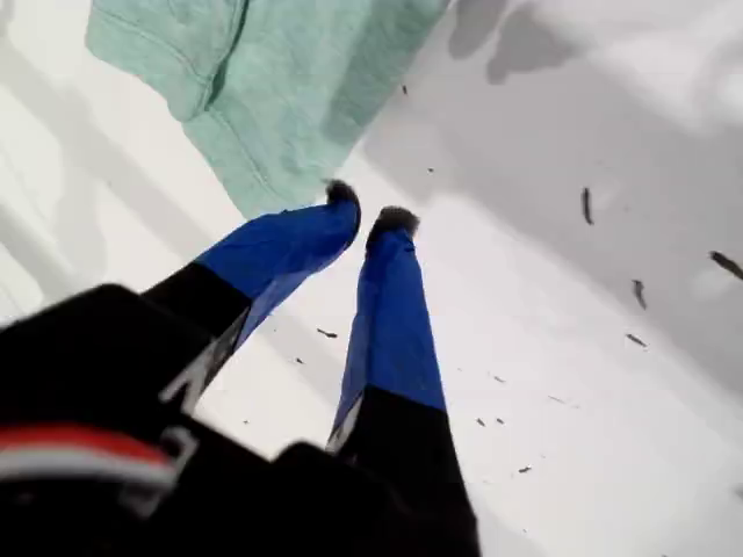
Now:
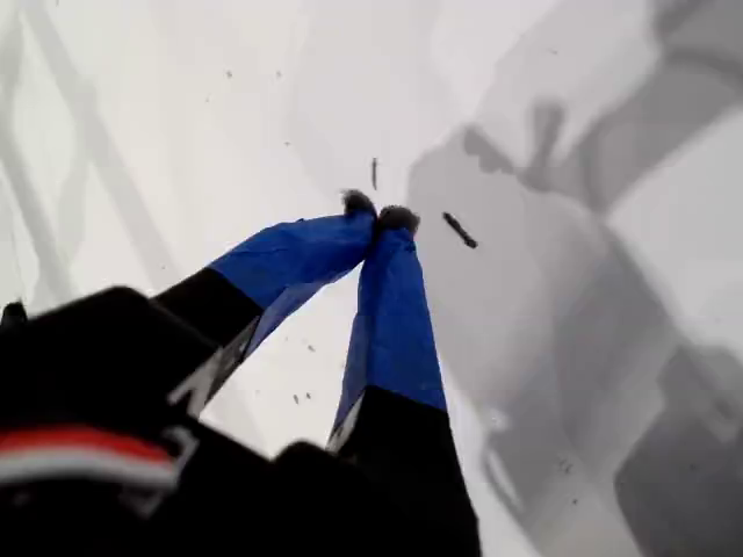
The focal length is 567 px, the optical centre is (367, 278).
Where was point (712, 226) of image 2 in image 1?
out of view
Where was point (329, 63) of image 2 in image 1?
[533, 84]
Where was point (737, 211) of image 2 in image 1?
out of view
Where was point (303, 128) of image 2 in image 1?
[493, 159]
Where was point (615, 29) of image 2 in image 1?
out of view
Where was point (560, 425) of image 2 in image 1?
out of view
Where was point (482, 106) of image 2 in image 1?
out of view
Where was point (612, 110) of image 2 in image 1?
out of view
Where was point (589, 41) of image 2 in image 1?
out of view
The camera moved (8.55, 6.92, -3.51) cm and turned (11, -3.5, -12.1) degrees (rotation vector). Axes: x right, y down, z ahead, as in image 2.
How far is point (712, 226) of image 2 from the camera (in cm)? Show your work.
Match in image 1: out of view, so can't triangulate
Depth by eye: about 14.1 cm
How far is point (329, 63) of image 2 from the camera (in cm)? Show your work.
Match in image 1: (533, 84)
Lens distortion: small
With the camera's turn undone = (533, 84) rotated by (-11, 3.5, 12.1) degrees = (589, 237)
Parallax in x = 589 - 329 = 260 px
Pixels from centre = 589 - 367 = 222 px
Depth = (focal length * move right - pixels from centre * move ahead) / parallax = (567 * 8.55 - 222 * (-3.51)) / 260 = (4847.85 - (-779.22)) / 260 = 5627.07 / 260 = 21.6 cm
